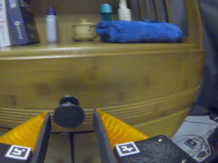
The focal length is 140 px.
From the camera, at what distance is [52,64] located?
0.151 meters

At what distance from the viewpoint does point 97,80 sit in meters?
0.175

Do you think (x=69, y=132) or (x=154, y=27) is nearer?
(x=69, y=132)

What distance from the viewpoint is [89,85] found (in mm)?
175

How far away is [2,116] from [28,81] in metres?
0.089

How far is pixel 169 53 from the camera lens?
194 millimetres

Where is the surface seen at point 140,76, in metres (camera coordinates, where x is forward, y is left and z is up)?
(0.193, -0.046, 0.007)

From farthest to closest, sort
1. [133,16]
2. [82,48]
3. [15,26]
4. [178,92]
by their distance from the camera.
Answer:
1. [133,16]
2. [15,26]
3. [178,92]
4. [82,48]

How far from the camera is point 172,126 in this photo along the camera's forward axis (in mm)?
267

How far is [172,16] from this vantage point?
666mm

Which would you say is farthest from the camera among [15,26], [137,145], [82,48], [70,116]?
[15,26]

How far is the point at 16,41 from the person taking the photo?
0.287 meters

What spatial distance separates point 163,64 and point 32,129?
0.194 metres

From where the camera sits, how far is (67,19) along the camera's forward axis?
444mm

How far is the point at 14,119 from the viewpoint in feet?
0.540

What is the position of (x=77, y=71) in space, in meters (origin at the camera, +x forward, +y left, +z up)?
(0.163, 0.038, 0.014)

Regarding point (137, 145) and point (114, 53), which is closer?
point (137, 145)

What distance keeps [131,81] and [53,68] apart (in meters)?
0.108

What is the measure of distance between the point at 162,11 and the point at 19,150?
1.428ft

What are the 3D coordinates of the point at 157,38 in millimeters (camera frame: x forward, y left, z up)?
(250, -104, 91)

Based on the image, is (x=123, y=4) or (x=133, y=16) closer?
(x=123, y=4)

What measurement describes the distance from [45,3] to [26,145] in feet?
1.770

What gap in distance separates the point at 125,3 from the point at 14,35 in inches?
15.45
